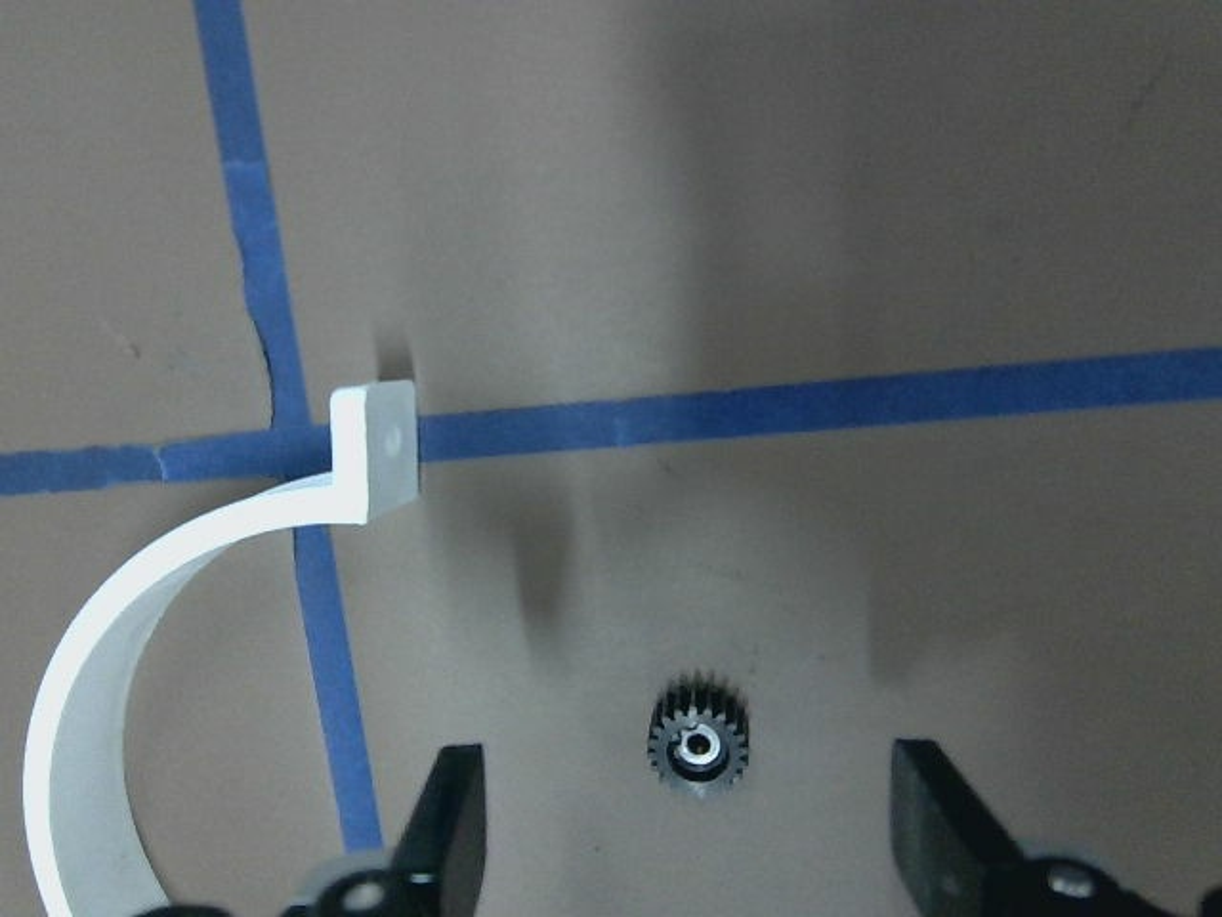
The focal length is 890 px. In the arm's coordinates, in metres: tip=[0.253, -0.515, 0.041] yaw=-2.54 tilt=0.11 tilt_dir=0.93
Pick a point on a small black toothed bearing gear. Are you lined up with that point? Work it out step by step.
Small black toothed bearing gear: pixel (697, 726)
Going straight down, the gripper lands at: (689, 709)
Error right in the picture ≈ 0.002 m
Error up in the picture ≈ -0.004 m
Picture right, in the arm's axes = (cos(yaw), sin(yaw)) = (cos(-2.54), sin(-2.54)) = (-0.824, -0.566)
Picture up, in the arm's axes = (-sin(yaw), cos(yaw)) = (0.566, -0.824)
Move = error right × picture right + error up × picture up = 0.002 × (-0.824, -0.566) + (-0.004) × (0.566, -0.824) = (-0.004, 0.002) m
Goal = tip + move = (0.253, -0.515) + (-0.004, 0.002) = (0.249, -0.513) m
Distance to move = √((-0.004)² + 0.002²) = 0.004 m
Lined up (within 0.02 m)? 0.004 < 0.02, so yes
